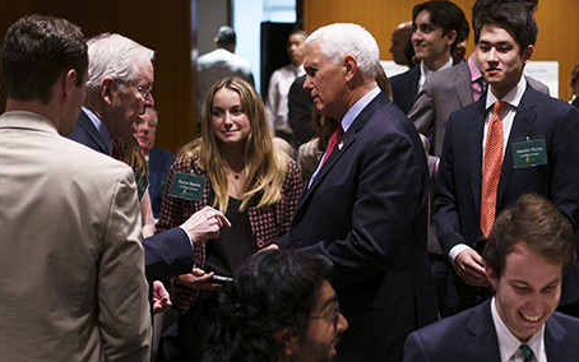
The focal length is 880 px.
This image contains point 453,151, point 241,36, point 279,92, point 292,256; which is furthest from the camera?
point 241,36

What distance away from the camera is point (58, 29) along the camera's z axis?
6.30ft

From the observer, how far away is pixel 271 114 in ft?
27.6

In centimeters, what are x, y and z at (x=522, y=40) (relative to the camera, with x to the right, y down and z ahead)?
(86, -52, 319)

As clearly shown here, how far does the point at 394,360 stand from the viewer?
106 inches

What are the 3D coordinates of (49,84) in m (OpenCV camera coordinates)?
(-0.52, -0.21, 1.93)

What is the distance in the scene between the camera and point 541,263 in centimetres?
189

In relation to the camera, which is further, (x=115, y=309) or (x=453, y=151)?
(x=453, y=151)

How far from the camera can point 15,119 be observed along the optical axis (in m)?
1.91

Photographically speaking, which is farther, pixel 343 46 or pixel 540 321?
pixel 343 46

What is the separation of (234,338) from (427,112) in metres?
2.80

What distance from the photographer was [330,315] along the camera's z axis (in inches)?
65.2

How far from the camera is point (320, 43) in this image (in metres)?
2.73

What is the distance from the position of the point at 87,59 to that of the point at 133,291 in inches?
20.9

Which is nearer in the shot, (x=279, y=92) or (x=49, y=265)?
(x=49, y=265)

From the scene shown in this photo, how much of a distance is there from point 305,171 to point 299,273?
2.75m

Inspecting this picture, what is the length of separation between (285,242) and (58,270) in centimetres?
108

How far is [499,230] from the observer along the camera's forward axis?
1.97 m

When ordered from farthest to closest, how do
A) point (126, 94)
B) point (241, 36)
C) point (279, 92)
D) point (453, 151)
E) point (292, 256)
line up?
point (241, 36), point (279, 92), point (453, 151), point (126, 94), point (292, 256)

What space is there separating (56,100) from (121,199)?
267mm

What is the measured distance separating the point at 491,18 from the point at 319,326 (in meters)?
1.98

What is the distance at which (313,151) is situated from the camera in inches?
165

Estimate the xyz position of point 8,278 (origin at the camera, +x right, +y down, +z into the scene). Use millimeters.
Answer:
(-585, 204, 1871)
